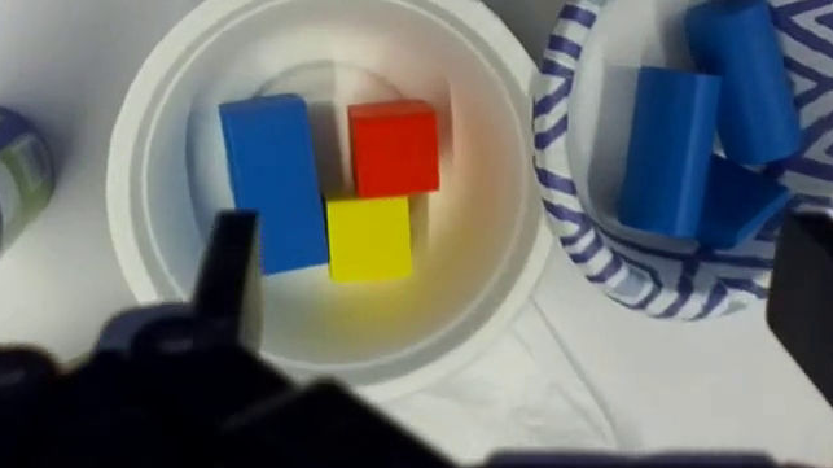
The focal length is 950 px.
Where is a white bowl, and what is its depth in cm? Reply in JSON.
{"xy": [342, 33], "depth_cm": 37.2}
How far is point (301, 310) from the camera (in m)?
0.370
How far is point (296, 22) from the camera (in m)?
0.363
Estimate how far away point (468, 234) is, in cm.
37.2
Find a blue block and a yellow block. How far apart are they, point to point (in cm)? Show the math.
Blue block: pixel (267, 152), depth ≈ 35.4 cm
Yellow block: pixel (371, 256), depth ≈ 36.0 cm
Gap in the image plane ≈ 5.5 cm
Depth gap = 36.0 − 35.4 = 0.6 cm
Total distance = √(gap in the image plane² + depth gap²) = √(5.5² + 0.6²) = 5.5 cm
